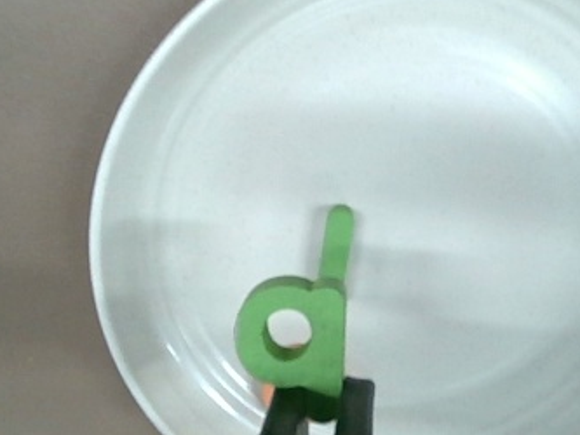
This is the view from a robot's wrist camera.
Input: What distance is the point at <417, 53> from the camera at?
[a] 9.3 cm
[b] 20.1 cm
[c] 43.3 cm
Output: [b]
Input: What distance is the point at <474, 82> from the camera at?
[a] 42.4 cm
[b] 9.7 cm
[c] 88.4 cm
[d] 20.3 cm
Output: [d]
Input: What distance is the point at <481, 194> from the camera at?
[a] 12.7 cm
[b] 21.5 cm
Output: [b]
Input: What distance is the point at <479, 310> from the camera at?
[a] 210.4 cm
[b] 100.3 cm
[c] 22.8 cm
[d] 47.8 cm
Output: [c]
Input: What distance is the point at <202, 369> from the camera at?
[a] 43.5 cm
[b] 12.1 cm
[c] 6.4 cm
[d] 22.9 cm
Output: [d]
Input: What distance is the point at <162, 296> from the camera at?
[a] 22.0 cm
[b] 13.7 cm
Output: [a]
